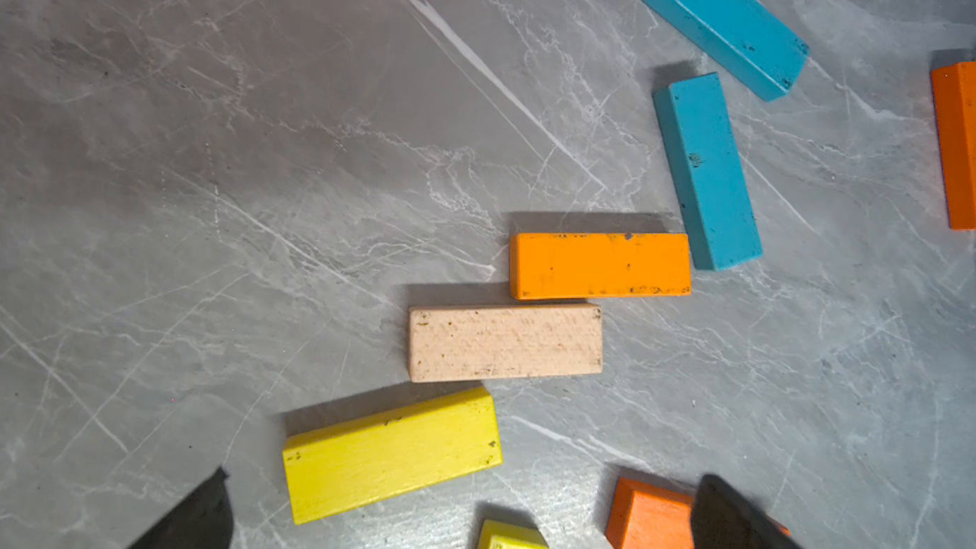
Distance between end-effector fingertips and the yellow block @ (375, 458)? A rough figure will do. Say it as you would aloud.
four inches

